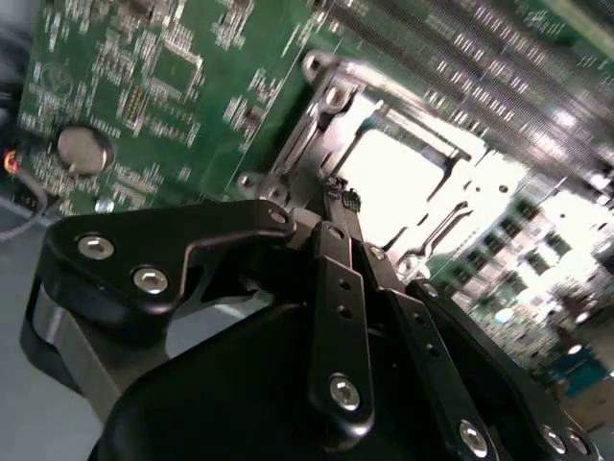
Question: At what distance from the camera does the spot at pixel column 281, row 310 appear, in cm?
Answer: It's roughly 8.6 centimetres from the lens.

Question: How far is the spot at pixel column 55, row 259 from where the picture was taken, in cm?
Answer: It's roughly 6.7 centimetres from the lens.

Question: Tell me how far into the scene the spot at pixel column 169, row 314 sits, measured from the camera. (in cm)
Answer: That's 7.0 centimetres.

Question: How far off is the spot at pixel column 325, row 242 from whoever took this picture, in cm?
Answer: About 11.3 centimetres from the camera.

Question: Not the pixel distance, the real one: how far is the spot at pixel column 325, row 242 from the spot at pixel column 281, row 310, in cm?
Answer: Roughly 3.3 centimetres.

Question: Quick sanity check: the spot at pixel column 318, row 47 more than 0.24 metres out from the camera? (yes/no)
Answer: no

